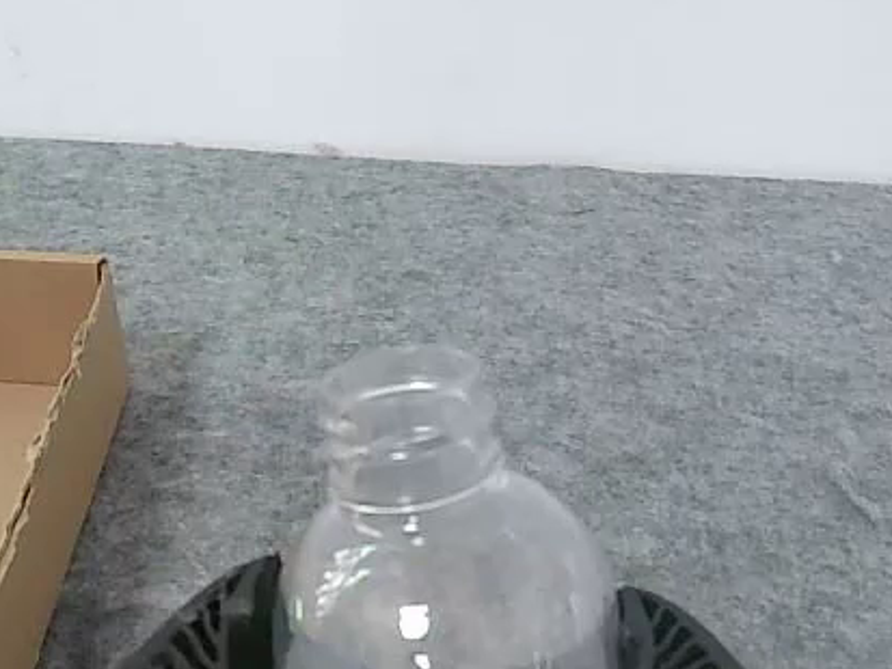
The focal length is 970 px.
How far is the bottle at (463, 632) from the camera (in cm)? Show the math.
Actual size ≈ 4.1 cm
Edges: (288, 632), (614, 632)
Apparent size = 614 - 288 = 326 px
Depth = focal length * actual size / apparent size = 970 * 4.1 / 326 = 12.2 cm
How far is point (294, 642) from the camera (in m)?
0.122
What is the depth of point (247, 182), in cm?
43.9
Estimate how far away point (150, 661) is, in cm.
10.4
